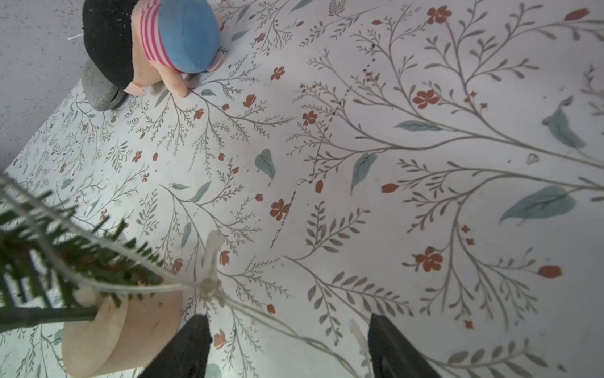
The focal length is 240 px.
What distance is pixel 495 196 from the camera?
0.479ft

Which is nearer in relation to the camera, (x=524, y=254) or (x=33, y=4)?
(x=524, y=254)

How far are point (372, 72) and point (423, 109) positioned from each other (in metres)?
0.06

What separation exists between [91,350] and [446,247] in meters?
0.24

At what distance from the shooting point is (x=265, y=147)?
229 millimetres

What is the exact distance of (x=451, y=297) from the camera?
136 millimetres

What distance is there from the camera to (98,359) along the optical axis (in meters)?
0.15

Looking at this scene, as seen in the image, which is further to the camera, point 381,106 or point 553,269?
point 381,106

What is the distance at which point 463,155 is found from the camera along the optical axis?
0.16 metres

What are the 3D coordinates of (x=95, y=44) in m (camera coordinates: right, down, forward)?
(-0.251, -0.163, 0.281)

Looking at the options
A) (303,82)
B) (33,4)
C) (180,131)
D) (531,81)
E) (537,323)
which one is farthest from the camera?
(33,4)

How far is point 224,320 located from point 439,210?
16.7cm

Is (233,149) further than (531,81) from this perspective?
Yes

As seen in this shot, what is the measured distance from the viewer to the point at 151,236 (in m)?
0.25

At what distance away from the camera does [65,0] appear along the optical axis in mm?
496

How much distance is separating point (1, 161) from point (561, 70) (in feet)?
3.22

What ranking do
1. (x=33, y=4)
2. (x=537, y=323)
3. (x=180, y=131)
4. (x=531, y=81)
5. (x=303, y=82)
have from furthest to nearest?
(x=33, y=4)
(x=180, y=131)
(x=303, y=82)
(x=531, y=81)
(x=537, y=323)

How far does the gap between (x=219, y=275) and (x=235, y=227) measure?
3.9 centimetres

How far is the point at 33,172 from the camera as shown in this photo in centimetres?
44.4

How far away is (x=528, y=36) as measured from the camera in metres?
0.17

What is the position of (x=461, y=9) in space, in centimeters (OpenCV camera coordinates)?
(12.5, -13.2, 20.0)

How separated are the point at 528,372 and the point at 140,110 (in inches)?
18.24

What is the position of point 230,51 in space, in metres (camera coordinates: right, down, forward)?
(-0.094, -0.166, 0.313)
